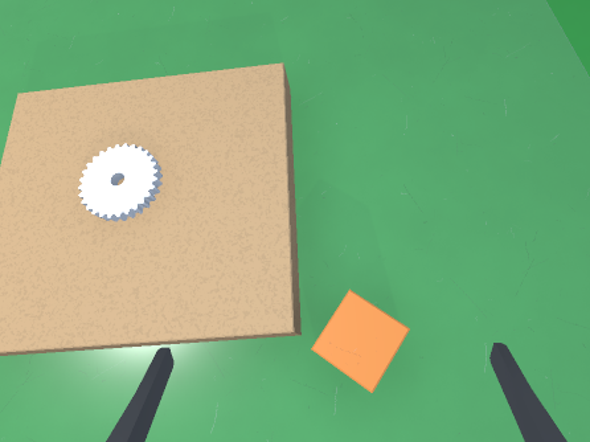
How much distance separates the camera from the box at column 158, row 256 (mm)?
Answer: 250 millimetres
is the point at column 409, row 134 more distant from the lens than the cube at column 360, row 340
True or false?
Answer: true
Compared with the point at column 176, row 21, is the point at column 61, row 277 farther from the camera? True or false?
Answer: false
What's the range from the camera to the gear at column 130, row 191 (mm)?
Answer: 259 millimetres
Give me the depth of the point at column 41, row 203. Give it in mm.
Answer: 276 millimetres
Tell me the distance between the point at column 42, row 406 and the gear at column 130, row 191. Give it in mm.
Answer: 148 millimetres
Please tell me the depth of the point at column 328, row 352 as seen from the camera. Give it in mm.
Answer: 211 millimetres
